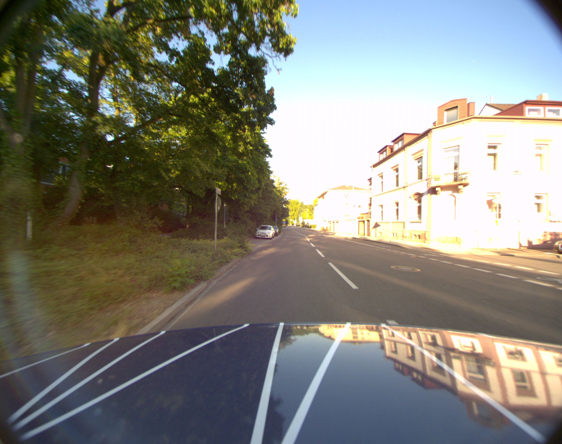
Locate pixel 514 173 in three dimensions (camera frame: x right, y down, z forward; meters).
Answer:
(16.94, -3.72, 14.39)

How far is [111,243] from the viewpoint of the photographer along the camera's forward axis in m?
6.29

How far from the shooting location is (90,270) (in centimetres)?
444

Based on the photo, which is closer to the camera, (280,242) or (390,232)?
(280,242)

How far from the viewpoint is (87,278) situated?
12.5ft

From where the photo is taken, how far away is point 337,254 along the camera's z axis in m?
10.6

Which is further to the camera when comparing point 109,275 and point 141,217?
point 141,217

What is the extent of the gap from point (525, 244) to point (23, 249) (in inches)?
1027

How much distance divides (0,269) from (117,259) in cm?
229

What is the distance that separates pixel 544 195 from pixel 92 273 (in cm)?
2558

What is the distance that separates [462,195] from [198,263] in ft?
60.5

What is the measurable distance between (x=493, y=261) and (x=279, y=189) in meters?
44.3

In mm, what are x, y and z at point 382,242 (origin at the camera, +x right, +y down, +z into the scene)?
(9575, 1720, 18864)

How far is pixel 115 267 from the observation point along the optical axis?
443 centimetres

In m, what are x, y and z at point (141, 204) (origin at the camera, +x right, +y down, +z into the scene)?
(-5.65, -0.78, 7.93)

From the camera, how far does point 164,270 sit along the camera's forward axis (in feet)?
16.9

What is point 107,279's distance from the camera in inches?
153

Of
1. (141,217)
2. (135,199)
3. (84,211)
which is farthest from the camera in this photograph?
(84,211)

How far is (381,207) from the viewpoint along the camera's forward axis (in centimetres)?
2488

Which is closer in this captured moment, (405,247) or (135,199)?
(135,199)

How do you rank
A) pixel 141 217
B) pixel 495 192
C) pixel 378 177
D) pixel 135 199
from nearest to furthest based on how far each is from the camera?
1. pixel 135 199
2. pixel 141 217
3. pixel 495 192
4. pixel 378 177

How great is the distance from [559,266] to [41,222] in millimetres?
19870

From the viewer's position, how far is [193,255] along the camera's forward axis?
7467 mm
